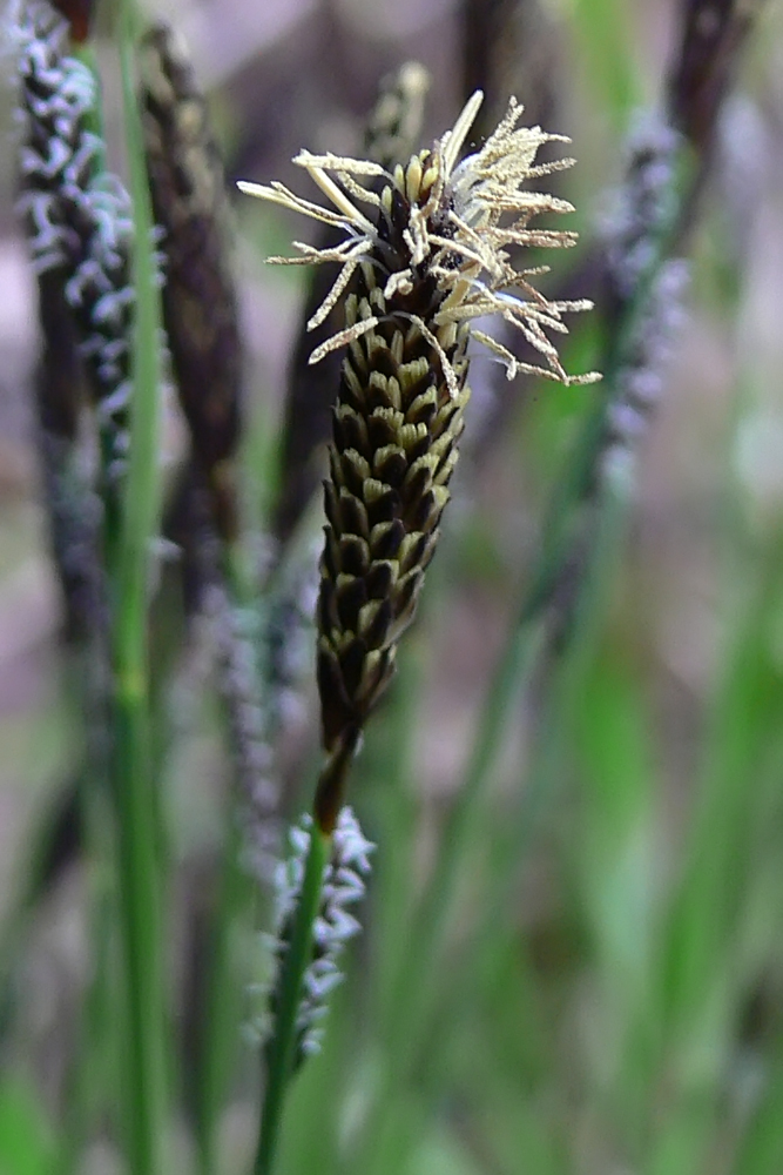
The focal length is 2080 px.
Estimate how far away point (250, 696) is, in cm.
9.2
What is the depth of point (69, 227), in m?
0.074
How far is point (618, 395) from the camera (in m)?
0.085
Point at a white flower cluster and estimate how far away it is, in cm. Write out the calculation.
Location: (629, 280)
Edge pixels: (629, 477), (654, 114)
Span in the image = √((654 - 629)² + (477 - 114)²) = 364 px
Actual span ≈ 1.5 cm
Depth = focal length × actual span / span in the image = 2080 × 1.5 / 364 = 8.6 cm
